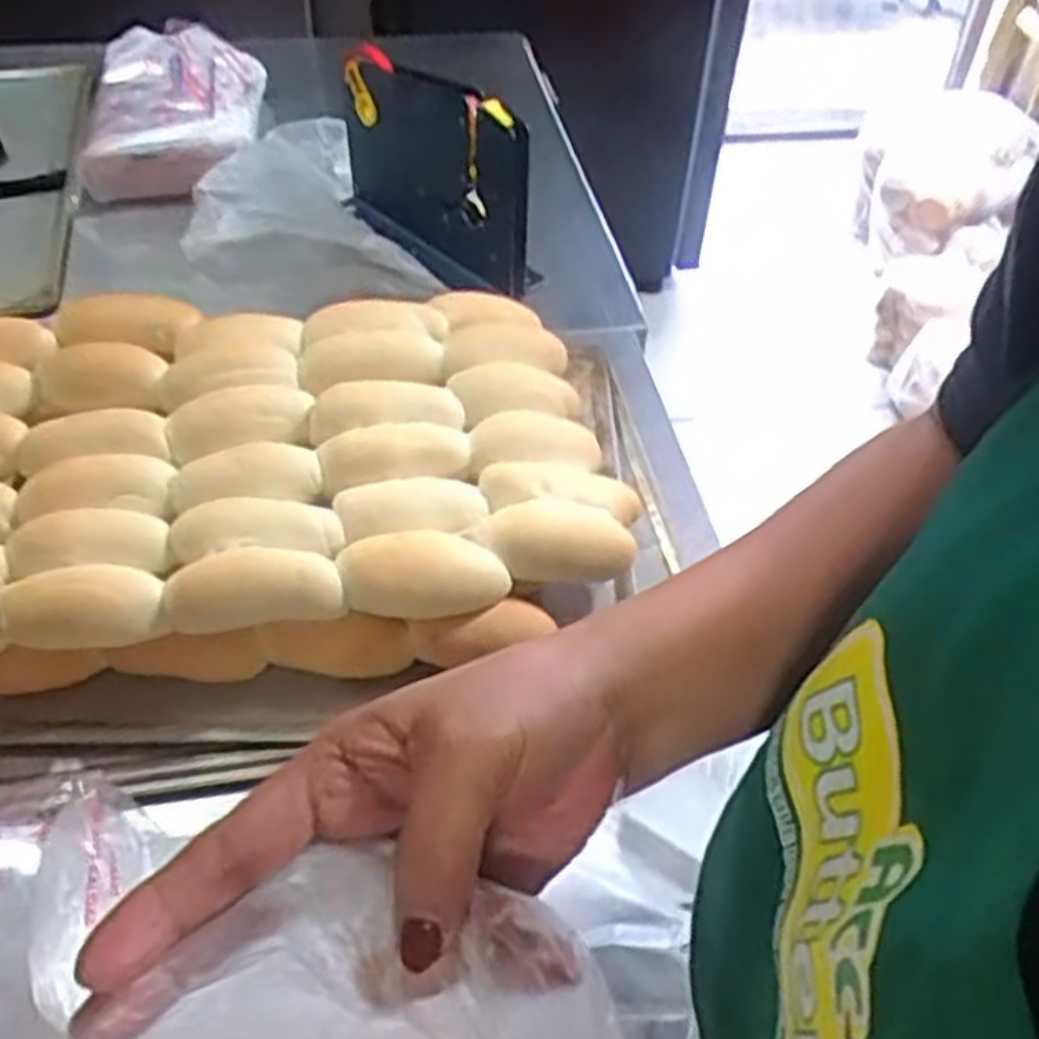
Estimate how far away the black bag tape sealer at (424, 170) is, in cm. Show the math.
Endpoints: (358, 46), (520, 298)
Real size ~ 24.0 cm
Apparent size = sqrt((520 - 358)**2 + (298 - 46)**2) = 300 px
Focal length ~ 1000 px
Depth = focal length * real size / apparent size = 1000 * 24.0 / 300 = 80.0 cm
